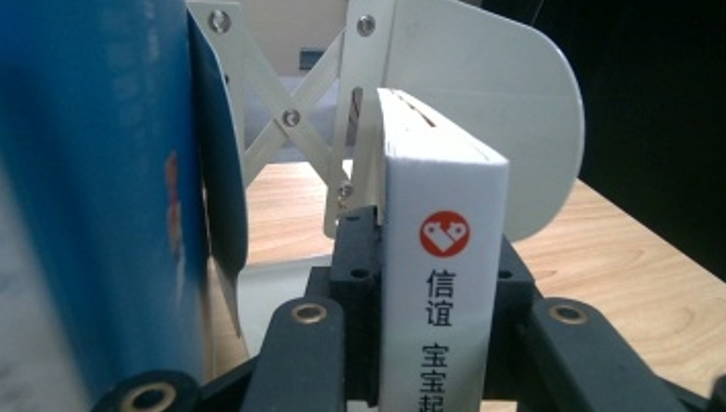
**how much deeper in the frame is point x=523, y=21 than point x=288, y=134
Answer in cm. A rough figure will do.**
Estimated 102 cm.

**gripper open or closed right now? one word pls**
Closed

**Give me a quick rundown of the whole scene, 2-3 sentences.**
A dark gripper is holding a thick white book upright by its spine, which has a red round logo and black Chinese characters. Behind it is a pale metal expanding bookend with crossed, riveted bars on a light wood-grain table. A blurry blue object stands on the left, and the right background is dark.

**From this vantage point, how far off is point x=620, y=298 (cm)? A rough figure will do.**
Approximately 31 cm.

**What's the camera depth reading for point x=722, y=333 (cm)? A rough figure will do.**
Roughly 29 cm.

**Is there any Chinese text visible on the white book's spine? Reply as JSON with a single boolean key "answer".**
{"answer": true}

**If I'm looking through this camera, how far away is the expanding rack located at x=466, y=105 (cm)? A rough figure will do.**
I'd say 17 cm.

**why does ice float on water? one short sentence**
Ice is less dense than liquid water, so it floats.

